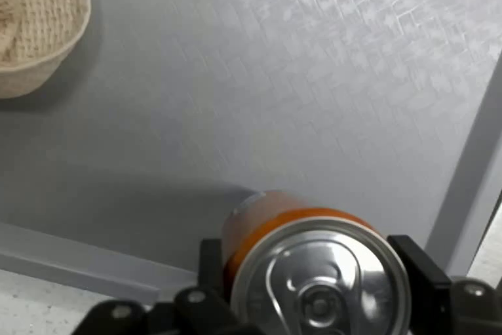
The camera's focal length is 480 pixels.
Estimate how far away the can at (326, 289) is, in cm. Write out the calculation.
Real size: about 6.2 cm
Edges: (223, 254), (409, 317)
Apparent size = sqrt((409 - 223)^2 + (317 - 254)^2) = 196 px
Distance from the camera = focal length * real size / apparent size = 480 * 6.2 / 196 = 15.2 cm
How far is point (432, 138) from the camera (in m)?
0.26
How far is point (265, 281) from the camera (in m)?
0.15
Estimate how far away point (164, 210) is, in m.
0.27
